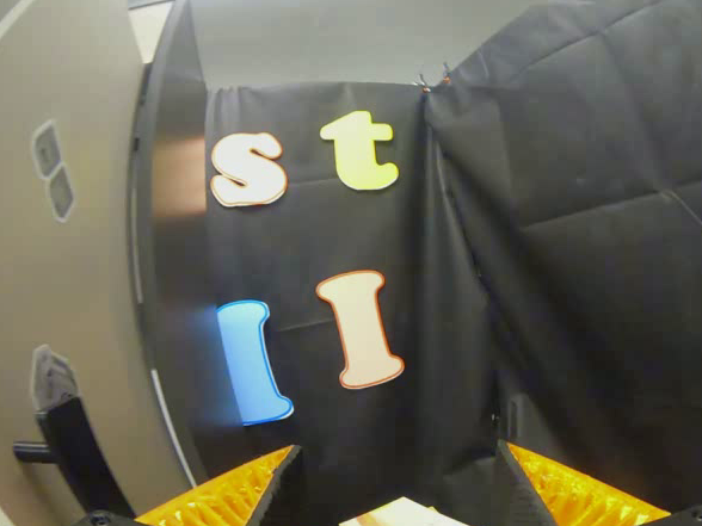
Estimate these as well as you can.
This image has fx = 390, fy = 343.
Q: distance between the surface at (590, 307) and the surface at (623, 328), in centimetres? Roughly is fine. 9
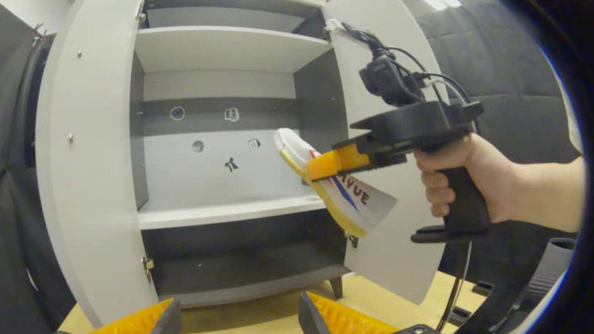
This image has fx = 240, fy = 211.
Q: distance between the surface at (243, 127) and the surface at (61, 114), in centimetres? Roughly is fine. 55
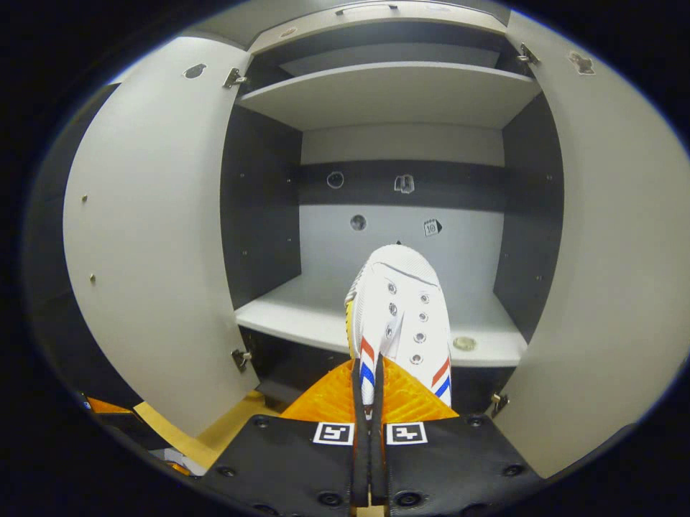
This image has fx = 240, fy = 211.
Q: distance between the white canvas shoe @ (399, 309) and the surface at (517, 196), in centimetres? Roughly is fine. 38
